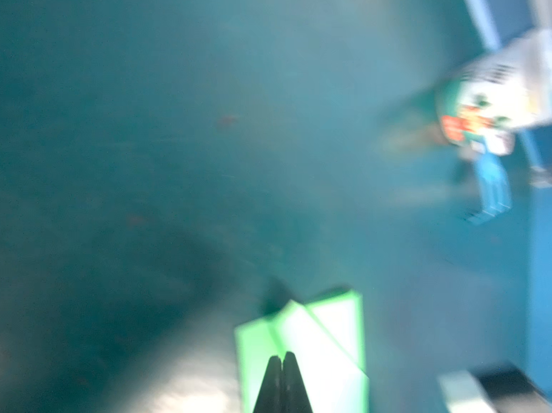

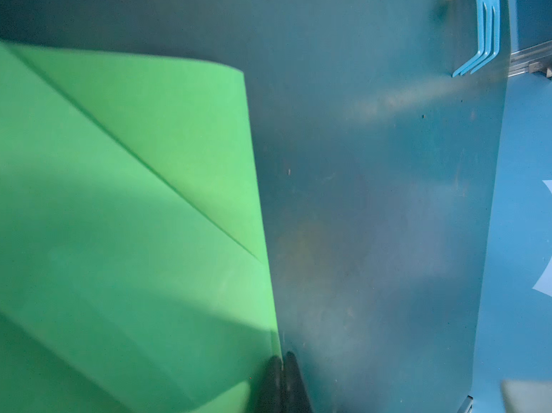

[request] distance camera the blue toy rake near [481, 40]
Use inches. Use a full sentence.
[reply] From where the picture was taken, the blue toy rake near [481, 40] is about 8.2 inches away.
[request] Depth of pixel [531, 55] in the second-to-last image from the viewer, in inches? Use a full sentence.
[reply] Pixel [531, 55] in the second-to-last image is at a depth of 8.6 inches.
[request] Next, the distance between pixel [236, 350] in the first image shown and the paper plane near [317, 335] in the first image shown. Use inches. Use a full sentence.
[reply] Measured in 3D, the distance from pixel [236, 350] in the first image shown to the paper plane near [317, 335] in the first image shown is 2.1 inches.
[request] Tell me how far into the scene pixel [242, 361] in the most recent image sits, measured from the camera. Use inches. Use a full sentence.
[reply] The depth of pixel [242, 361] in the most recent image is 3.3 inches.
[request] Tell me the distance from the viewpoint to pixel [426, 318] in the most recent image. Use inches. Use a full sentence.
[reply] Pixel [426, 318] in the most recent image appears at a camera distance of 8.9 inches.
